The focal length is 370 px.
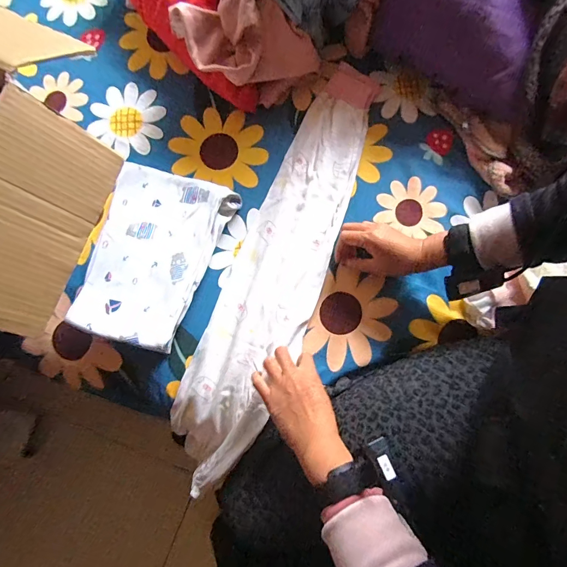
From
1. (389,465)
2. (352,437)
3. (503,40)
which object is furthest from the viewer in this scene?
(503,40)

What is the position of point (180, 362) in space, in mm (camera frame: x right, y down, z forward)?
(-155, 119, 557)

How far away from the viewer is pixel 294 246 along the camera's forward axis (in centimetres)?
55.6

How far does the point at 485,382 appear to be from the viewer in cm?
41.6

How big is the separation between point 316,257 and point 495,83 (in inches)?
13.73

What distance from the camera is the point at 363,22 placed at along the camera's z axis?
1.948ft

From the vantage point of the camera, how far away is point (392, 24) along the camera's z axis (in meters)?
0.575

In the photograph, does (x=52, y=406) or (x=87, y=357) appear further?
(x=52, y=406)

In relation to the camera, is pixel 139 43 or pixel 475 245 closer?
pixel 475 245

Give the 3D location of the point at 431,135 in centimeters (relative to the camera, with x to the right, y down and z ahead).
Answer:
(23.5, -23.4, 59.4)

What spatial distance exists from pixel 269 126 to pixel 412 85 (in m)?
0.239

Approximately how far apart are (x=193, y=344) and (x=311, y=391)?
0.202m

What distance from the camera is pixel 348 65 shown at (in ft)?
1.993

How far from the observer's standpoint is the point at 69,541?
1.028 metres

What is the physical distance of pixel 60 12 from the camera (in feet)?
2.289

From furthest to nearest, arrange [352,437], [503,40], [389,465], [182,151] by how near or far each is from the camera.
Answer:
[182,151] > [503,40] > [352,437] > [389,465]

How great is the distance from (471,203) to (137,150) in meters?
0.531

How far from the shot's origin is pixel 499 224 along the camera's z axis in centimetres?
42.4

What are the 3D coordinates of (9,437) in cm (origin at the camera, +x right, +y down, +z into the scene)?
(-69.6, 39.4, 93.8)

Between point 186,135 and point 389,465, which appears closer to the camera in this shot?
point 389,465

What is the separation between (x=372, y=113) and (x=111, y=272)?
0.475 m

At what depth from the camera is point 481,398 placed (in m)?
0.408

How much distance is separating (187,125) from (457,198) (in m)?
0.446
